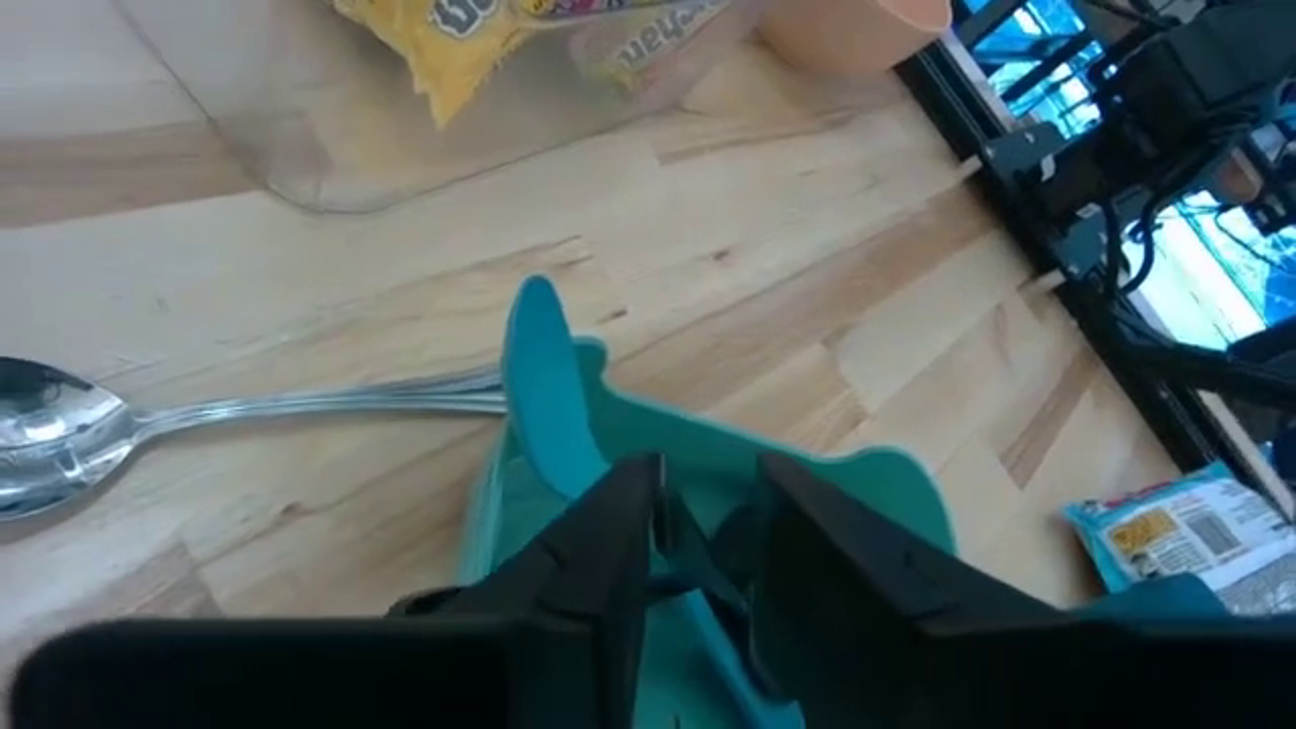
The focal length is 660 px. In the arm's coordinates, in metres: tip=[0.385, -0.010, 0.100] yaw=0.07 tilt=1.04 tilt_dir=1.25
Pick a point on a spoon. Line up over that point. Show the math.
Spoon: pixel (73, 432)
Where the gripper would land: (485, 608)
Error right in the picture ≈ -0.103 m
Error up in the picture ≈ 0.022 m
Picture right, in the arm's axes = (cos(yaw), sin(yaw)) = (cos(0.07), sin(0.07)) = (0.998, 0.070)
Picture up, in the arm's axes = (-sin(yaw), cos(yaw)) = (-0.070, 0.998)
Move = error right × picture right + error up × picture up = -0.103 × (0.998, 0.070) + 0.022 × (-0.070, 0.998) = (-0.104, 0.015) m
New position = tip + move = (0.385, -0.010) + (-0.104, 0.015) = (0.281, 0.005) m
Length of the move = √((-0.104)² + 0.015²) = 0.105 m
Lined up before moving (within 0.02 m)? 0.105 ≥ 0.02, so no
